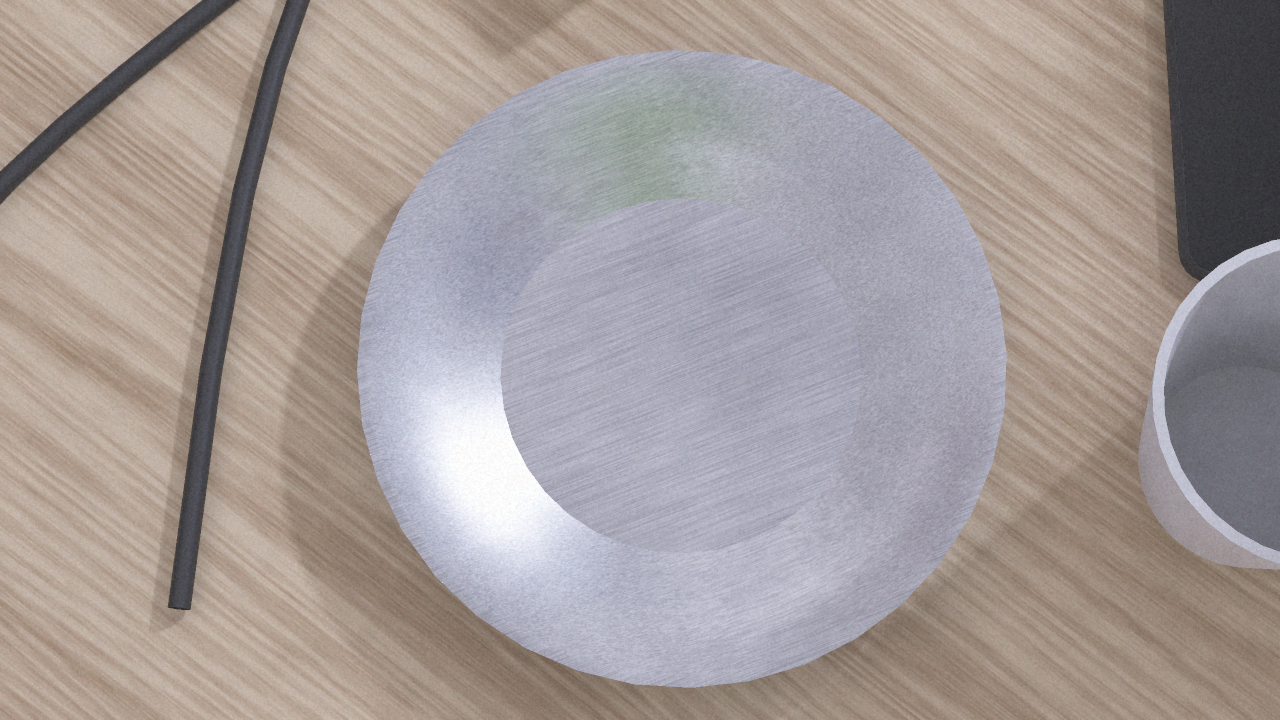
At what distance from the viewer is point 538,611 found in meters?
0.800

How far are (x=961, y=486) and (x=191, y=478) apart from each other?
8.76 inches

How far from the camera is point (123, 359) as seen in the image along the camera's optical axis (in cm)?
83.2

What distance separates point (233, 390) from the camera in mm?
830

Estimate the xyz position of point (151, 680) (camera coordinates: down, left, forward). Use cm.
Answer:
(9.3, 14.1, 81.4)

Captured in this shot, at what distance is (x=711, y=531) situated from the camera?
0.818 meters

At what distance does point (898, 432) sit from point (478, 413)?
0.401ft

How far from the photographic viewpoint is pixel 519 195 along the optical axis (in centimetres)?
83.0

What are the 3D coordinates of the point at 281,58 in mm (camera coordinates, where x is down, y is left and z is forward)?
(-90, 107, 844)

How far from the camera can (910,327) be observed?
823mm

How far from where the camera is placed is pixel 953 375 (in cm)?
81.4

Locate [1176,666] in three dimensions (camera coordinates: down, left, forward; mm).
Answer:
(89, -155, 814)

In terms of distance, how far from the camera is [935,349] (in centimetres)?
81.8

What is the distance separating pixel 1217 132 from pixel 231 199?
29.3 centimetres

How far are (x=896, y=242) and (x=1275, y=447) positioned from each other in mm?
126

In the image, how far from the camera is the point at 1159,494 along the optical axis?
77.9 cm

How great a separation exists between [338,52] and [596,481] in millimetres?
153

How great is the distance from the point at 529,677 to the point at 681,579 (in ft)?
0.172
